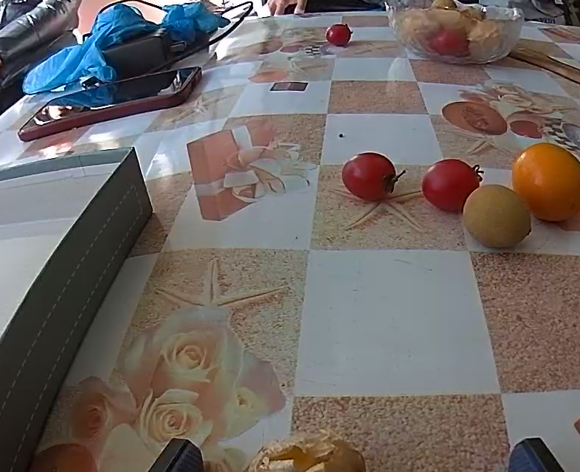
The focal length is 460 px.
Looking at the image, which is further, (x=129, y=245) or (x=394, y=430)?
(x=129, y=245)

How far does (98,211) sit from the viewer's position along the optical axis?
167 millimetres

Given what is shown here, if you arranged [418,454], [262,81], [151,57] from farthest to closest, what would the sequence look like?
1. [151,57]
2. [262,81]
3. [418,454]

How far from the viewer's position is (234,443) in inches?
4.63

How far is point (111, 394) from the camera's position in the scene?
0.135 m

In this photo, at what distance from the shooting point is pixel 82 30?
156.7 centimetres

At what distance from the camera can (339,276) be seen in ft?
0.542

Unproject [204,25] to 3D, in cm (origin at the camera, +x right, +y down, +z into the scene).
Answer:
(-9.8, -23.3, 45.7)

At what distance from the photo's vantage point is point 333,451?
86 mm

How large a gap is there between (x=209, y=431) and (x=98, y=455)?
0.122ft

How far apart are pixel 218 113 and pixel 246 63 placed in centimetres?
11.5

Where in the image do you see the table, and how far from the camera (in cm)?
[387,332], 14.3 cm

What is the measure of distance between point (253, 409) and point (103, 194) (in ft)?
0.336

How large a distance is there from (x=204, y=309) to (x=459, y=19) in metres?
0.318

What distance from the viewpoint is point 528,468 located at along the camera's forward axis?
8.3 centimetres

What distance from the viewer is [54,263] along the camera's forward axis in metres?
0.139

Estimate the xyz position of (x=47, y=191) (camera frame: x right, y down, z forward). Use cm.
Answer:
(-12.8, -2.9, 21.6)

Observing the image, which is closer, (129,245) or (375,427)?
(375,427)
